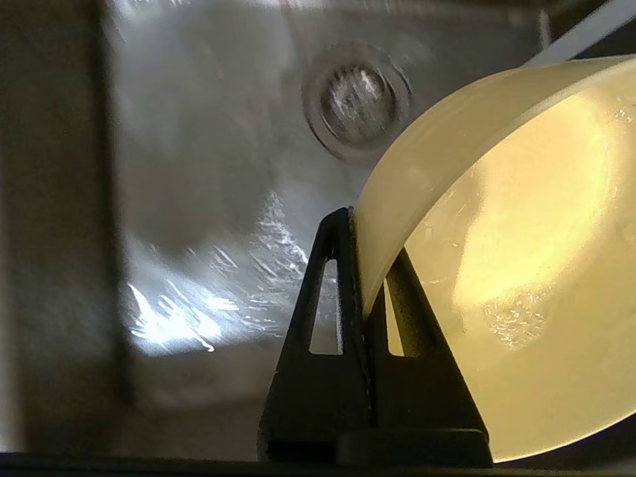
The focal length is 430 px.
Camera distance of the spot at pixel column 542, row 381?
14.8 centimeters
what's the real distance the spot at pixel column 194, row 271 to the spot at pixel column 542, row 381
31.1 centimeters
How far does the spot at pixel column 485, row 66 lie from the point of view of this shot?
48.9 centimeters
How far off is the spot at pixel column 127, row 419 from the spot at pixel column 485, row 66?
50.0 centimeters
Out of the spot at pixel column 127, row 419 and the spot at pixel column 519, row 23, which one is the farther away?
The spot at pixel column 519, row 23
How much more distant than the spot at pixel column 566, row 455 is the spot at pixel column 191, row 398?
11.8 centimeters
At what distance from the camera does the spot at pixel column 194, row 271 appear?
39.5 centimeters
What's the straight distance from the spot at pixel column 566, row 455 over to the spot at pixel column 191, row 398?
28.8 centimeters
